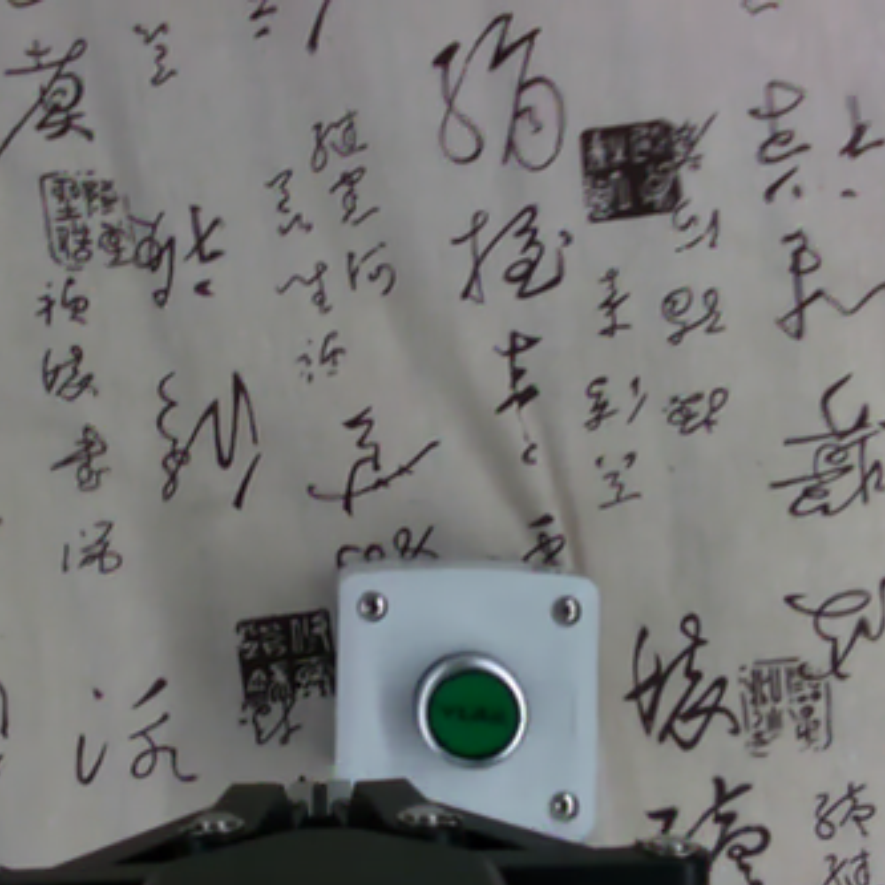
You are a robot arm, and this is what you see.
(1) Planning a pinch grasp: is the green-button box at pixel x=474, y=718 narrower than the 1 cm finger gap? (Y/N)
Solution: N
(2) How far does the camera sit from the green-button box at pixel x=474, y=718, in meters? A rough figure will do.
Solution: 0.31 m, roughly.
